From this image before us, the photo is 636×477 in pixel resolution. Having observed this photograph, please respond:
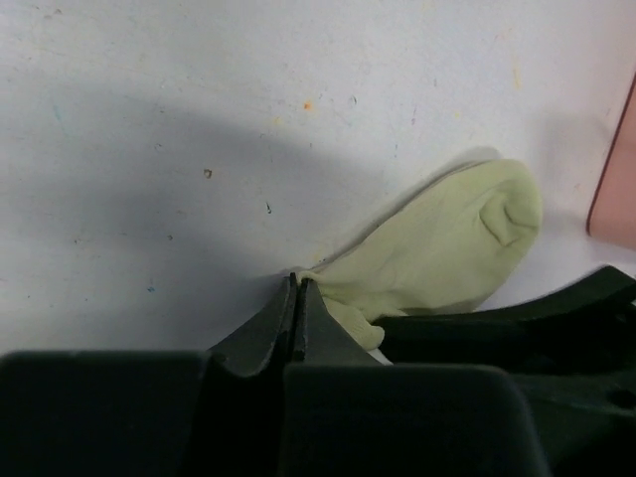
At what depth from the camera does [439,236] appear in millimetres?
199

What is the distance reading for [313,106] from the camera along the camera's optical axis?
0.14m

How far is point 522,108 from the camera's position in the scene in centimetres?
22.4

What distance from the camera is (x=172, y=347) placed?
130 millimetres

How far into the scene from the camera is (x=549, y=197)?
0.28 metres

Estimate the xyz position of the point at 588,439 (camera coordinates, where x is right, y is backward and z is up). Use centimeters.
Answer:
(9.9, -13.9, -7.2)

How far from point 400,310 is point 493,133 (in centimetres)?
11.1

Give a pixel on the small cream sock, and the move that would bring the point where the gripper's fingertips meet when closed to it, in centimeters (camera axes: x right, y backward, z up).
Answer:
(447, 248), offset (7.5, -5.6, 1.4)

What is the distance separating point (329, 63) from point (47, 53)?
3.35 inches

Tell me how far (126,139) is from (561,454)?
183 mm

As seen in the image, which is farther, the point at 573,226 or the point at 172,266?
the point at 573,226

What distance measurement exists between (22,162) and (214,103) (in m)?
0.05

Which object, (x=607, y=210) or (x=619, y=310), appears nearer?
(x=619, y=310)

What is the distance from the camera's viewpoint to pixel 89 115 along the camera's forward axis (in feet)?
0.33

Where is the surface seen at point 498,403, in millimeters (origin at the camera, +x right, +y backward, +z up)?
(15, -31, -13)

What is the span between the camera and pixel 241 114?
124 mm

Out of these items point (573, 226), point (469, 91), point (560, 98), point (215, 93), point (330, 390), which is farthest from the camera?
point (573, 226)

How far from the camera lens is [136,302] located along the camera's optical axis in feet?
0.39
